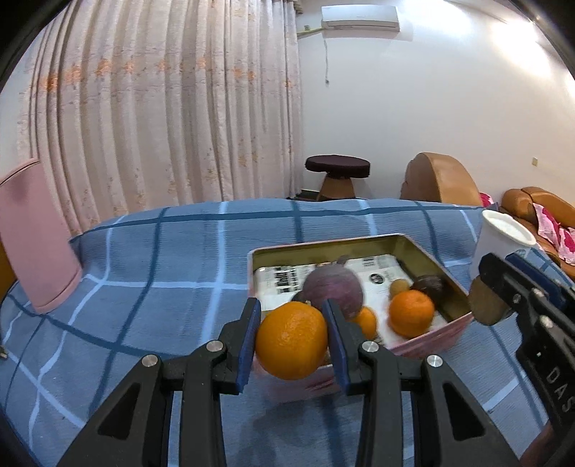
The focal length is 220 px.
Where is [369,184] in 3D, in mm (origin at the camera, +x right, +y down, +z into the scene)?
(924, -724, 2363)

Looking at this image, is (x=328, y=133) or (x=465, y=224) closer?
(x=465, y=224)

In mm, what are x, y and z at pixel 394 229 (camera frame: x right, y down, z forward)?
(154, -27, 300)

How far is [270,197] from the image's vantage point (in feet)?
6.871

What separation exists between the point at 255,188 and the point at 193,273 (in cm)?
163.6

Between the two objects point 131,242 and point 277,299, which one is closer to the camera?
point 277,299

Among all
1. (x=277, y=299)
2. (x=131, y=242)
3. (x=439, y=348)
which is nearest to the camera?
(x=439, y=348)

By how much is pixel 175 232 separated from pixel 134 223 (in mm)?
89

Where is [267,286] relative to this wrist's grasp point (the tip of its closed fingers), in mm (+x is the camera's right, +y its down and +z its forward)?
(-24, 10, 116)

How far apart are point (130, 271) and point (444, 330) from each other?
38.4cm

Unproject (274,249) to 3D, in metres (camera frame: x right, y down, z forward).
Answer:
(-0.017, 0.002, 0.245)

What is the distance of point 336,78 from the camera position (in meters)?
1.834

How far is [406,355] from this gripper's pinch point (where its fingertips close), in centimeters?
10.1

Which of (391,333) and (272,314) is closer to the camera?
(272,314)

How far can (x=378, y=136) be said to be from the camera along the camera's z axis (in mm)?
2033

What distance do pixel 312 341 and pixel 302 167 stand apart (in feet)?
8.500

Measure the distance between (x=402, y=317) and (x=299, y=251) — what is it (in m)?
0.135

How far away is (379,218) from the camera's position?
305mm

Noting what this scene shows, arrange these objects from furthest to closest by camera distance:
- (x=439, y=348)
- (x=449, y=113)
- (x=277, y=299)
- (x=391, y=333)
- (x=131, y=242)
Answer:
1. (x=449, y=113)
2. (x=131, y=242)
3. (x=277, y=299)
4. (x=391, y=333)
5. (x=439, y=348)

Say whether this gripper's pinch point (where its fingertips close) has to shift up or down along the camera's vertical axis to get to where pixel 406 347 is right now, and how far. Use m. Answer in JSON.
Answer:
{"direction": "down", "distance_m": 0.038}

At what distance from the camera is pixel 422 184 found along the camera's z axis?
1.237 meters

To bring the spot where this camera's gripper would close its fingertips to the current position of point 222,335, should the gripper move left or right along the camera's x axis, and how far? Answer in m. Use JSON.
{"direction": "left", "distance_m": 0.028}

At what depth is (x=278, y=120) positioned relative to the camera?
184.7 centimetres

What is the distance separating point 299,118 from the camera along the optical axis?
6.997ft

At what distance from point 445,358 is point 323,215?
23.8 centimetres

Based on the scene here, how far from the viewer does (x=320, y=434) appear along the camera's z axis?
114 millimetres

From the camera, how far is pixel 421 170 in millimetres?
1258
